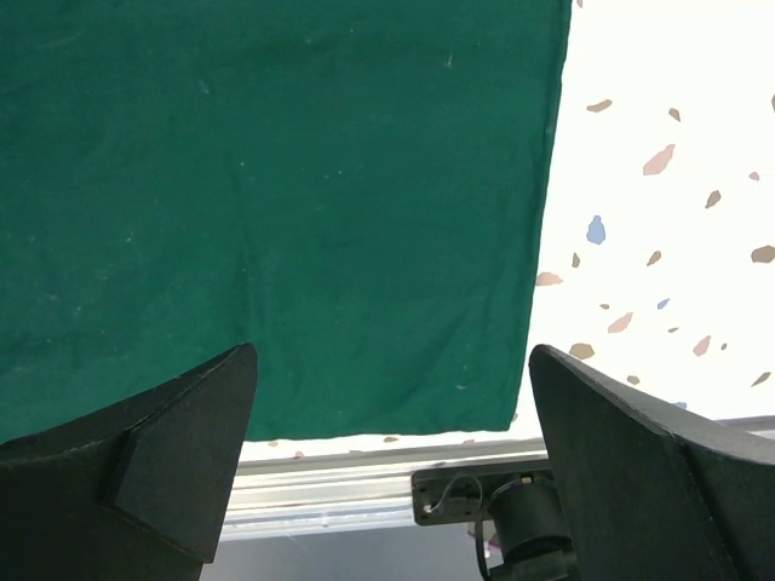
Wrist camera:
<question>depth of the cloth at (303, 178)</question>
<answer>274 millimetres</answer>
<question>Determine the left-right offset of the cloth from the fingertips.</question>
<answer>Left 53 millimetres</answer>
